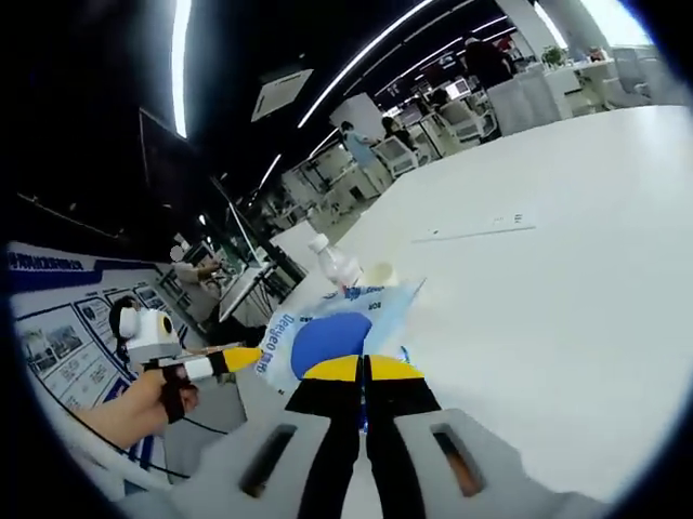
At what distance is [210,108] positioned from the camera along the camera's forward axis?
2.143m

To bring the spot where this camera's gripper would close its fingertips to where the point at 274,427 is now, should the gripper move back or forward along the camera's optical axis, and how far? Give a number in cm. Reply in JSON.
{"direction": "back", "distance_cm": 7.6}

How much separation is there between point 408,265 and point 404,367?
40.0cm

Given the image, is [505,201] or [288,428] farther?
[505,201]

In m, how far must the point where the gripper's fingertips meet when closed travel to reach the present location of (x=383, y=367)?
0.033

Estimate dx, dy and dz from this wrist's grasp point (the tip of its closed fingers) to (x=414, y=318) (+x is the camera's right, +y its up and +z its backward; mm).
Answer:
(80, -50, -224)

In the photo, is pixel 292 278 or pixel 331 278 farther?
pixel 292 278

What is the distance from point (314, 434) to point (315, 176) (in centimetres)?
579.2

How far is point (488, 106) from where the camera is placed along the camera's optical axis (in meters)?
2.017

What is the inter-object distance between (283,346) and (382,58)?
20.273ft

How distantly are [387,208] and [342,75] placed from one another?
13.528ft

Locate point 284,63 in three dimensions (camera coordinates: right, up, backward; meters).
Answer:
(-1.061, 2.746, -2.321)

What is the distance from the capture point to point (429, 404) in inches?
2.55

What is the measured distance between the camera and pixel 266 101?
2.554 meters

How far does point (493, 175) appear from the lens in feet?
1.732

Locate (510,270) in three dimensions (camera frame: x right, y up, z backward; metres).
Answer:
(0.226, -0.026, -0.285)

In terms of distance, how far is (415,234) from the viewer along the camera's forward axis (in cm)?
57.3

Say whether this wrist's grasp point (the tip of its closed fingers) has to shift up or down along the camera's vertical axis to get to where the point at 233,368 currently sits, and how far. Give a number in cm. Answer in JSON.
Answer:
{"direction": "down", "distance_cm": 7.3}

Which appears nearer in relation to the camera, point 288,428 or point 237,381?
point 288,428

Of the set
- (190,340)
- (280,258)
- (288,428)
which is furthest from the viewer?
(190,340)

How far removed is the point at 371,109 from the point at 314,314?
6427 millimetres

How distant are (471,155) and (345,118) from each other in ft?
18.178

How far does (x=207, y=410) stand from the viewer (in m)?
0.328

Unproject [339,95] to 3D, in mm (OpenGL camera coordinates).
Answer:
(-471, 4067, -4883)

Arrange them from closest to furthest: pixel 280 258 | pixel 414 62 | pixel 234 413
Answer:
pixel 234 413, pixel 280 258, pixel 414 62

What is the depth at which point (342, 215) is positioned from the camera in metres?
4.963

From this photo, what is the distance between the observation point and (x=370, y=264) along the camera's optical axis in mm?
601
